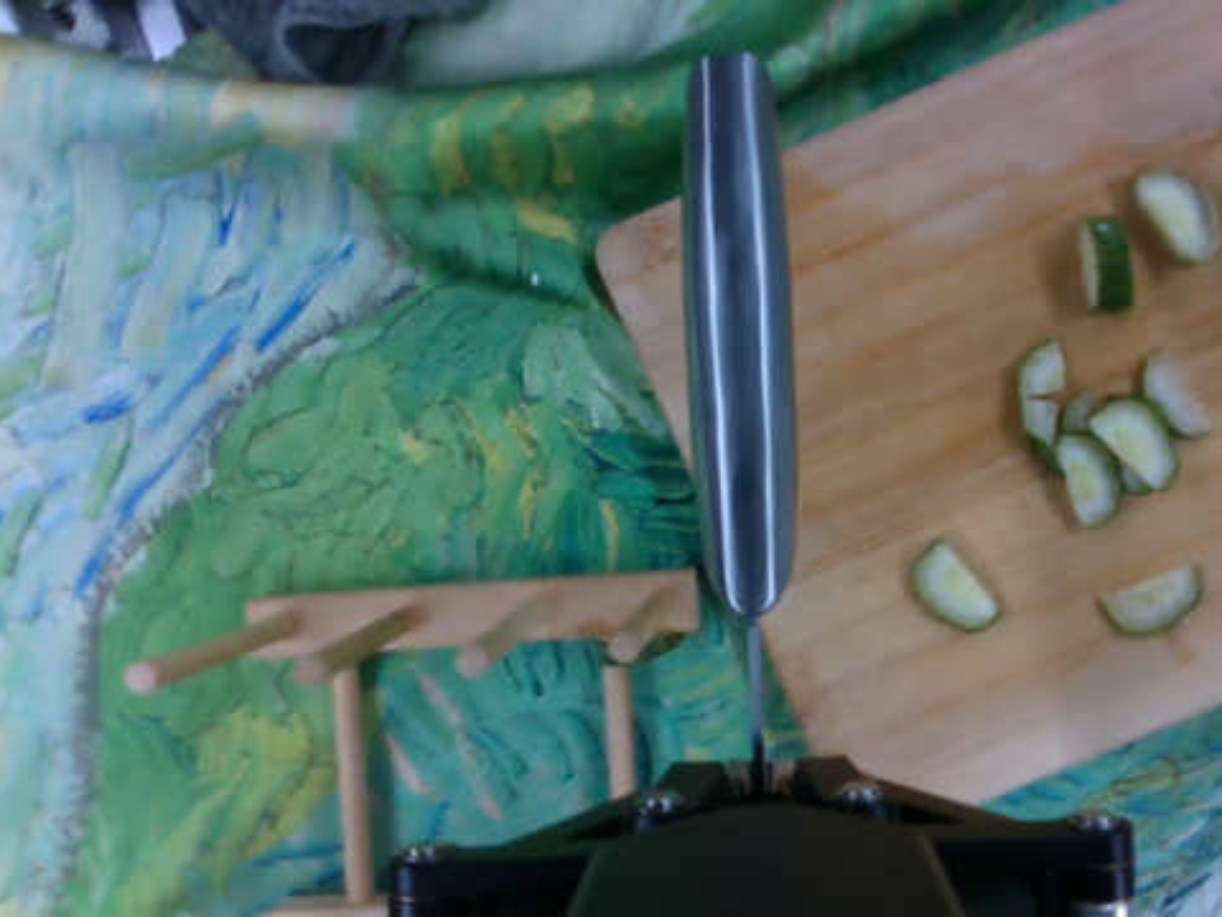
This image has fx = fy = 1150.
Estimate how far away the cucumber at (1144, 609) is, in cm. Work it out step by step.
True size ~ 3.3 cm
Opposite edges: (1112, 622), (1201, 588)
Size in the image = sqrt((1201 - 1112)**2 + (622 - 588)**2) = 95 px
Depth = focal length * true size / size in the image = 1150 * 3.3 / 95 = 39.9 cm
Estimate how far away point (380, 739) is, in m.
0.420
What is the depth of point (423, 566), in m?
0.418
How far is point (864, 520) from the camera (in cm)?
40.3
